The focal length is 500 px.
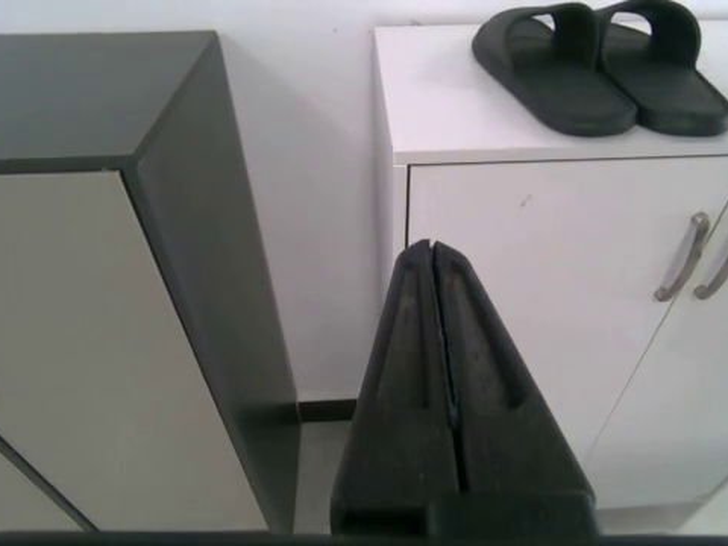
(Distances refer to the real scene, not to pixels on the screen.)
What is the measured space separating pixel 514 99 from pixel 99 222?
378 millimetres

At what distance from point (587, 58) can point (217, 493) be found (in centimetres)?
75.6

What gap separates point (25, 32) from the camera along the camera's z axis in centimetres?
63.4

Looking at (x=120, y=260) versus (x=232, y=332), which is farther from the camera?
(x=232, y=332)

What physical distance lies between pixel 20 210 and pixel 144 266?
10.4 centimetres

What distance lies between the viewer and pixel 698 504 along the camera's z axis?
0.862 m

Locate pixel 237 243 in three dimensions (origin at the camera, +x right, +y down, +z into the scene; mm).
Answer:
(-176, -41, 706)

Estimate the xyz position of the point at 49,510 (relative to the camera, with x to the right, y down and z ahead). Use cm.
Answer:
(-47.9, 36.2, 77.0)

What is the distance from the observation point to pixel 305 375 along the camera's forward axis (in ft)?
3.632

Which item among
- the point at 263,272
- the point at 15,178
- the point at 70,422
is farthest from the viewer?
the point at 263,272

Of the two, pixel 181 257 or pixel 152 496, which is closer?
pixel 181 257

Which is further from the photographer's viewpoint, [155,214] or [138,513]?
[138,513]

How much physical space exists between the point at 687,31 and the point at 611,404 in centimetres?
43.6

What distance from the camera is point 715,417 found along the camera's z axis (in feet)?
2.161

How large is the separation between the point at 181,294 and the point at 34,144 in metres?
0.176

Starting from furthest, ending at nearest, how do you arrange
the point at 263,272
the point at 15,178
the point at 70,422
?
the point at 263,272, the point at 70,422, the point at 15,178

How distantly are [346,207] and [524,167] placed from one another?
46.2 centimetres

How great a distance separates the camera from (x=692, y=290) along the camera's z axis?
479mm

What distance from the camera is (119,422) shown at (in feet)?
2.058

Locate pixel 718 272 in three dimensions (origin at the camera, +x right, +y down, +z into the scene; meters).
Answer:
(0.346, -0.001, 0.461)

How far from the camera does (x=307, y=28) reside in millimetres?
641

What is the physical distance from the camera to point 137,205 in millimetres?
432

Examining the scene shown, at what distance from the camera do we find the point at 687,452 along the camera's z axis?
73.2 cm
